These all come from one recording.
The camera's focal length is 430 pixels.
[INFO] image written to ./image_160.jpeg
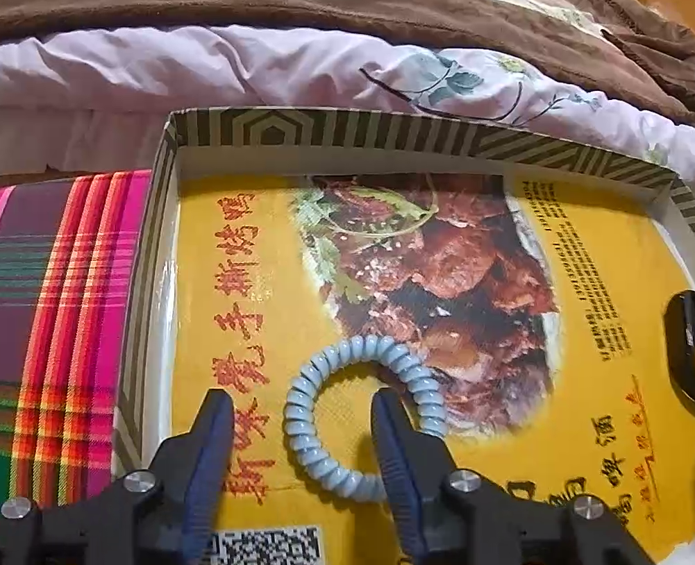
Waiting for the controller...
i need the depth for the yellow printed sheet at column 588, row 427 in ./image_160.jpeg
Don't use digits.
one hundred forty-eight millimetres
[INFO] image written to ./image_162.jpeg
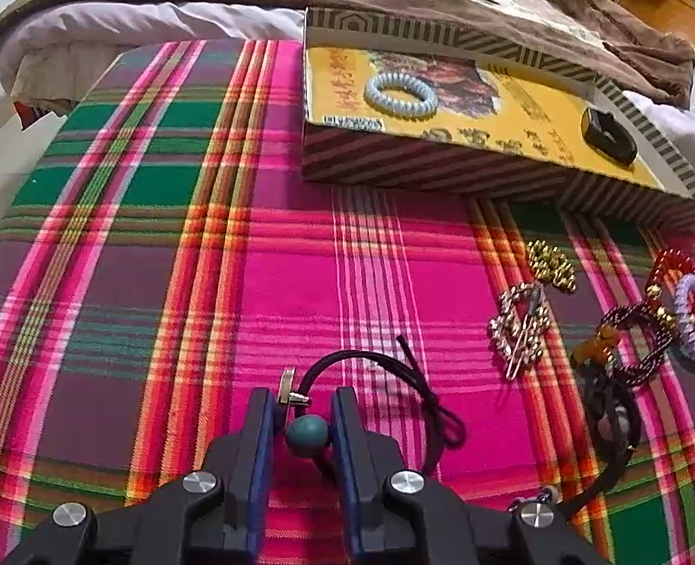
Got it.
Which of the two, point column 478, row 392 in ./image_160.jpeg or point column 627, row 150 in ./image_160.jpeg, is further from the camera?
point column 627, row 150 in ./image_160.jpeg
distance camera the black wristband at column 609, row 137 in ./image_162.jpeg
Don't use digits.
two hundred ninety-nine millimetres
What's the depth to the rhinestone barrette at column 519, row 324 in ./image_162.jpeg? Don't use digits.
one hundred seventy-seven millimetres
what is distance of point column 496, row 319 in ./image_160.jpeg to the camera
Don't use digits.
one hundred sixty-eight millimetres
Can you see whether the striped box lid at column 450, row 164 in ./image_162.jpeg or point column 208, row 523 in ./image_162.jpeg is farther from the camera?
the striped box lid at column 450, row 164 in ./image_162.jpeg
